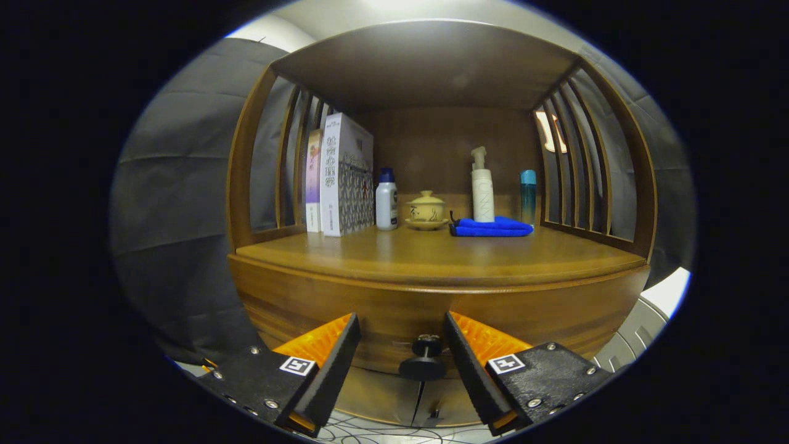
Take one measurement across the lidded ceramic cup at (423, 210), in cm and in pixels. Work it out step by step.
Real span ≈ 6.6 cm
Edges: (408, 210), (444, 210)
Span in the image = 444 − 408 = 36 px
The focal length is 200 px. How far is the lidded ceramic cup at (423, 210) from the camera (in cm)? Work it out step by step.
Distance = focal length × real span ÷ span in the image = 200 × 6.6 ÷ 36 = 36.7 cm
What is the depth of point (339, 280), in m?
0.16
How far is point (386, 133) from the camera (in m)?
0.48
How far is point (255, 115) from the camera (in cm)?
19.6
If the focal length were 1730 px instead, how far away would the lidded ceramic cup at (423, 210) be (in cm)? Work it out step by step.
Distance = focal length × real span ÷ span in the image = 1730 × 6.6 ÷ 36 = 317.2 cm
